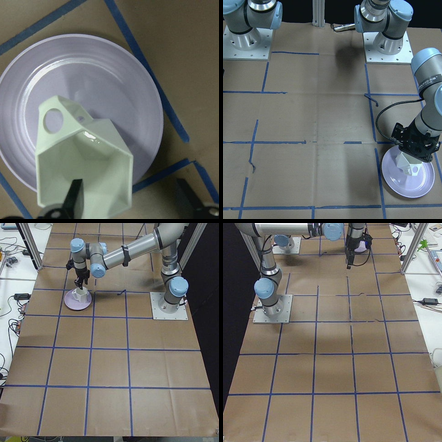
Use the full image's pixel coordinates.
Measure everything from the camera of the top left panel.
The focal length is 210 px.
Query: The lavender plate at (104, 82): how far in front of the fingers, along the direction the hand points?
Result: About 104 mm.
Query: In which lateral direction, left or right, does the white faceted cup at (100, 169) sit relative to the gripper?
Result: Left.
Query: For a straight-on approach to the lavender plate at (104, 82), what lateral and vertical repositioning does the gripper need first?
Result: Left by 24 mm and up by 81 mm.
Query: The white faceted cup at (100, 169) — how far ahead of the fingertips along the approach axis?
Result: About 90 mm.
